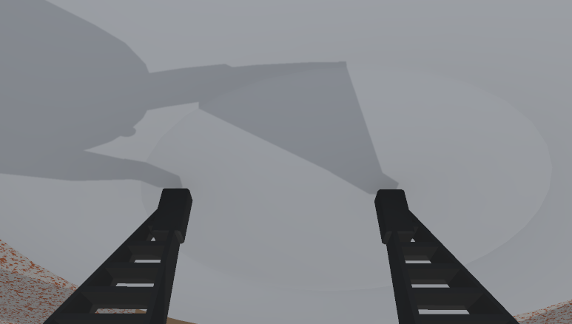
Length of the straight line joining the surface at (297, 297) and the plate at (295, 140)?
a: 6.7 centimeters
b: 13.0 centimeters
b
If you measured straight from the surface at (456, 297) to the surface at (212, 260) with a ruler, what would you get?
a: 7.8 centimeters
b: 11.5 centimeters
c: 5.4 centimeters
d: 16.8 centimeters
b
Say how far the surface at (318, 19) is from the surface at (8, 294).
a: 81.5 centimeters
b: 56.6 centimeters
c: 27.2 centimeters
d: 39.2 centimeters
c
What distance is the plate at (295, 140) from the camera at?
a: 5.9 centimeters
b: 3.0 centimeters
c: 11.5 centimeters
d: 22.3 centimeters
c
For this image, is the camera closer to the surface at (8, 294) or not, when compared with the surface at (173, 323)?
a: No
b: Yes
b
